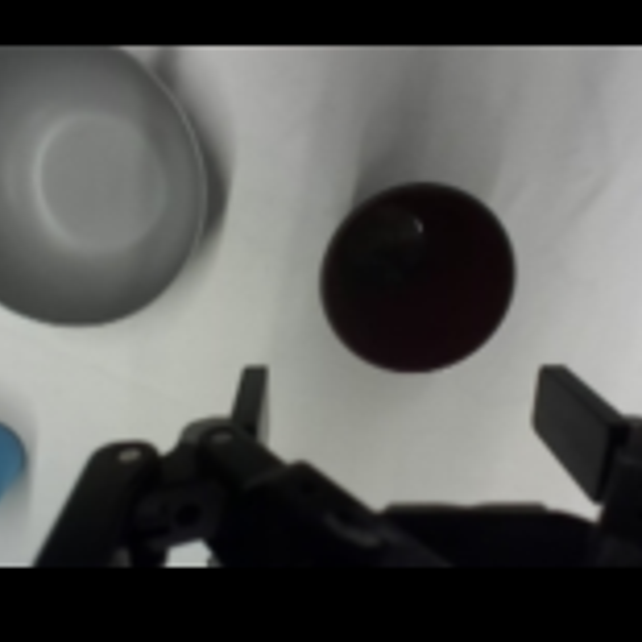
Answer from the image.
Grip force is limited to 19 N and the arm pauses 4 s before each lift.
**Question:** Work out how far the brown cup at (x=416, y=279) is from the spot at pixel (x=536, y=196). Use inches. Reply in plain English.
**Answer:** Roughly 4.1 inches in a straight line.

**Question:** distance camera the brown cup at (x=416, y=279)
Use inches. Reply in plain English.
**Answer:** It's roughly 13.8 inches from the lens.

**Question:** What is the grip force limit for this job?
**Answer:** 19 N

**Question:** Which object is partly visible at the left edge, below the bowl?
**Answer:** a blue object with a rounded edge

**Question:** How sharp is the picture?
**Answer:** It is rather soft and blurry, with little fine detail.

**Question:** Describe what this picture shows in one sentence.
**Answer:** A black robotic gripper is open near a dark round object on a white surface, with a grey bowl and part of something blue to the left.

